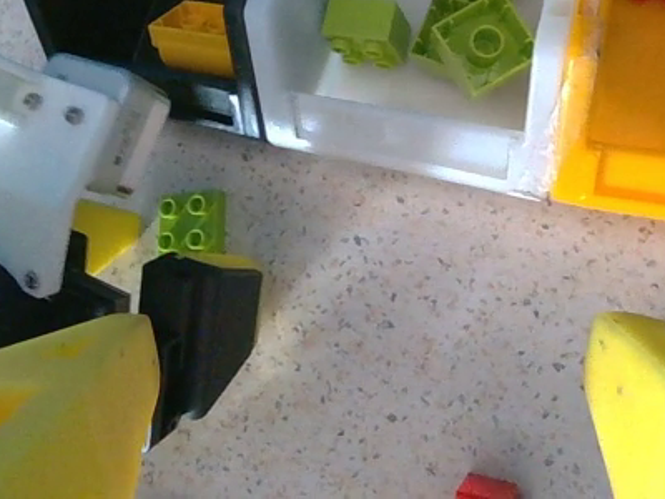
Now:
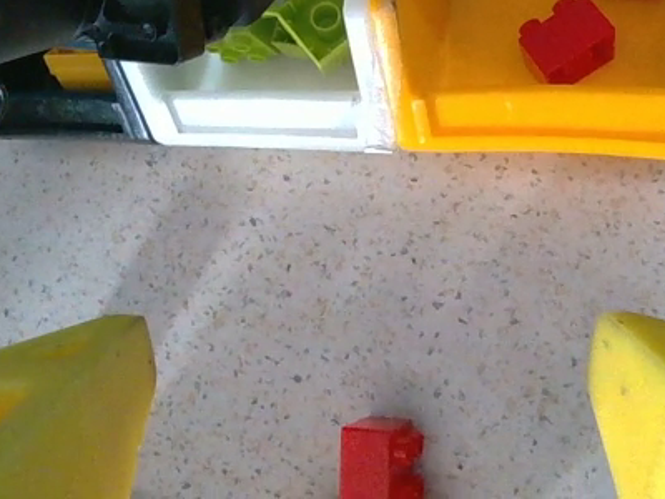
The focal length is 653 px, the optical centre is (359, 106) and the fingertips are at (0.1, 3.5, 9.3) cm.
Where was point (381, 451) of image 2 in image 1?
out of view
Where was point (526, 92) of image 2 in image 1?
out of view
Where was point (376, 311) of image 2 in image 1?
[488, 361]
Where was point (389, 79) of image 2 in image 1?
[565, 127]
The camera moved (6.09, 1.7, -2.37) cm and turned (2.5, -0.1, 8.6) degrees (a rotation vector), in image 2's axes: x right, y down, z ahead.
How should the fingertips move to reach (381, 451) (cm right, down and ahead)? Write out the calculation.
Match in image 1: out of view, so can't triangulate
Depth by eye ≈ 23.5 cm
Right of the camera = (x - centre x) * depth / focal length = (381 - 359) * 23.5 / 653 = 0.8 cm
Down from the camera = (y - centre y) * depth / focal length = (451 - 106) * 23.5 / 653 = 12.4 cm
From the fingertips = (right, down, depth) - fingertips = (0.8, 12.4, 23.5) - (0.1, 3.5, 9.3) = (0.7, 8.9, 14.2) cm
If I closed now, would that point be between the fingertips? no
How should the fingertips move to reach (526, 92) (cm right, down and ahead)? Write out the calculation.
Match in image 1: out of view, so can't triangulate
Depth by eye ≈ 23.9 cm
Right of the camera = (x - centre x) * depth / focal length = (526 - 359) * 23.9 / 653 = 6.1 cm
Down from the camera = (y - centre y) * depth / focal length = (92 - 106) * 23.9 / 653 = -0.5 cm
From the fingertips = (right, down, depth) - fingertips = (6.1, -0.5, 23.9) - (0.1, 3.5, 9.3) = (6.0, -4.0, 14.6) cm
If I closed now, would that point be between the fingertips? no
